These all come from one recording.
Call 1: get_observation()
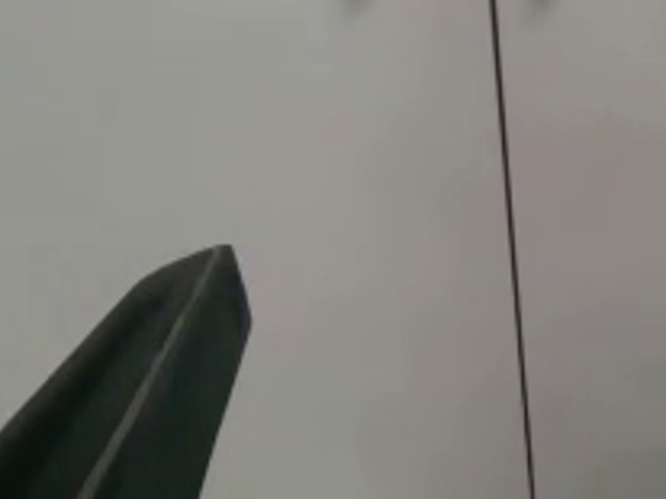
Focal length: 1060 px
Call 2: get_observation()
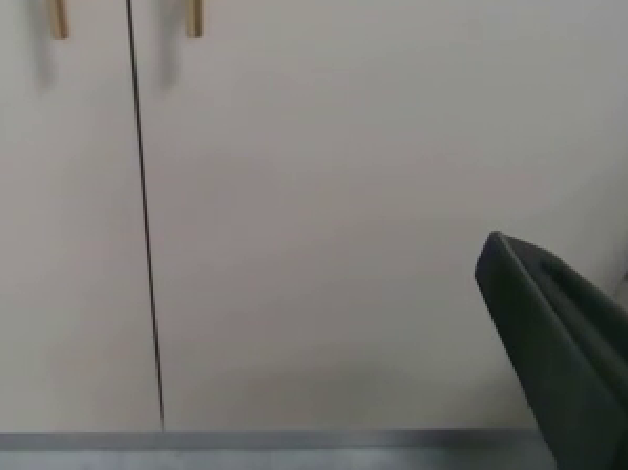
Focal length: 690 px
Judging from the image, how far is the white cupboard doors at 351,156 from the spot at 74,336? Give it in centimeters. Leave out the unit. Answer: 28.1
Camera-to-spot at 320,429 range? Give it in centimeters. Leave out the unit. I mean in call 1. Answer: 63.6
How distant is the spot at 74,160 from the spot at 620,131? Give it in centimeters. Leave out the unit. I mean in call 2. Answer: 38.1
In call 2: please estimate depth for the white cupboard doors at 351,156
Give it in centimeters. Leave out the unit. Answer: 50.3
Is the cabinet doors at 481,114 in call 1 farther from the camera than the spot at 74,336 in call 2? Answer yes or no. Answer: No
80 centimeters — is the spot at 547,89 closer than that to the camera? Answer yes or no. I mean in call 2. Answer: Yes
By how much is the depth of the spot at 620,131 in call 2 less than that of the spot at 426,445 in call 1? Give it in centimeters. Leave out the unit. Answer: 10.5
